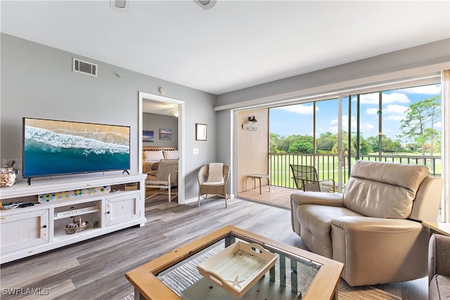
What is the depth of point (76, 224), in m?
2.373
